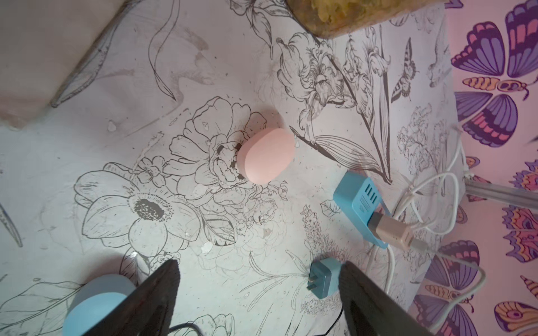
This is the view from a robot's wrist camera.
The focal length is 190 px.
What side-to-side motion aligns the claw with the blue power strip located at <357, 197>?
(A) left 0.132 meters
(B) right 0.132 meters
B
Estimate the distance from the camera to the blue power strip located at <357, 197>.
(A) 0.256 meters
(B) 0.133 meters
(C) 0.493 meters
(D) 0.069 meters
A
